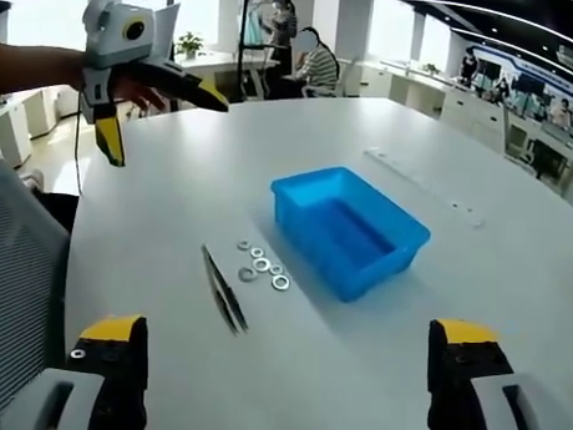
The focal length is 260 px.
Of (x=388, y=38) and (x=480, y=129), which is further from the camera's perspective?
(x=388, y=38)

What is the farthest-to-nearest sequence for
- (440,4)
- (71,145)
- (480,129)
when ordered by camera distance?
(440,4) → (71,145) → (480,129)

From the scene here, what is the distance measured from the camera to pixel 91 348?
0.07 meters

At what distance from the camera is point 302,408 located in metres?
0.16

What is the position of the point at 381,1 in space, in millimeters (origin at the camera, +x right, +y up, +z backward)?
(1751, 3910, -3421)

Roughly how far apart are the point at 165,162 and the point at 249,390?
1.362 feet

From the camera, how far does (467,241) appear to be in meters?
0.33

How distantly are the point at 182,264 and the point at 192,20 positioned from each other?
13.307 ft

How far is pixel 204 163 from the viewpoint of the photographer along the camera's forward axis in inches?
17.86

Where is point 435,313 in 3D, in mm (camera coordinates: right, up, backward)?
(159, -108, -236)

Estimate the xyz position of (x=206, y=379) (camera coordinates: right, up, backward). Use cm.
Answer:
(-6.5, -13.4, -17.6)

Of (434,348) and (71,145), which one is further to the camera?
(71,145)

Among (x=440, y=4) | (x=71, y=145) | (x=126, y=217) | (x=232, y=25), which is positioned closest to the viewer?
(x=126, y=217)

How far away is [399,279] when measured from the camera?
27.5cm

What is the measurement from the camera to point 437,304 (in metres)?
0.24

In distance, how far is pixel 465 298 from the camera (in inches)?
9.79

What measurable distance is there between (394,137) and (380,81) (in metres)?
2.79

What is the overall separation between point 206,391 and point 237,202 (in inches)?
10.11

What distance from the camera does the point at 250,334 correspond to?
0.22 meters

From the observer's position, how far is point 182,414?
5.81 inches

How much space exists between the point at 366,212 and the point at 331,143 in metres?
0.27

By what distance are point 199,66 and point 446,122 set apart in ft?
7.75

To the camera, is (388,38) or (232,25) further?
(388,38)
